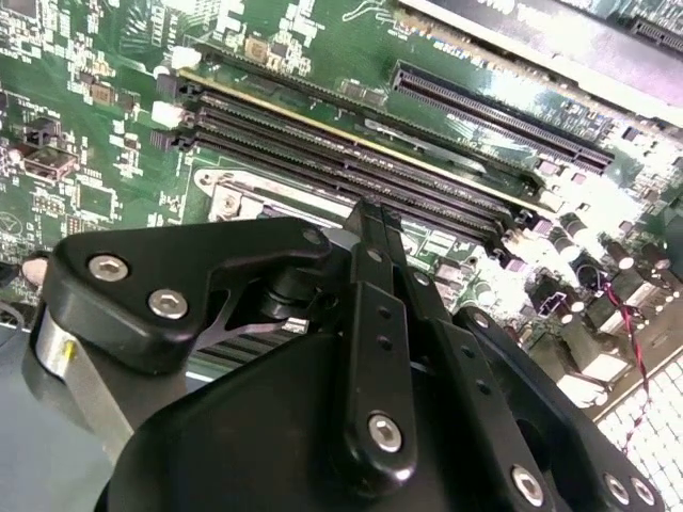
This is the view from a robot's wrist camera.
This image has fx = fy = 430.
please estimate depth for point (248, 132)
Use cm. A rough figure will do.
16 centimeters
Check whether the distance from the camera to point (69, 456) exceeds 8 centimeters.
yep
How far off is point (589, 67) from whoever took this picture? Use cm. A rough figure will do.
9 centimeters
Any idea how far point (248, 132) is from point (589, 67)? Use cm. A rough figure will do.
12 centimeters
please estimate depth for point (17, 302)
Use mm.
226 millimeters
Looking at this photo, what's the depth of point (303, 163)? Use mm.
175 millimeters
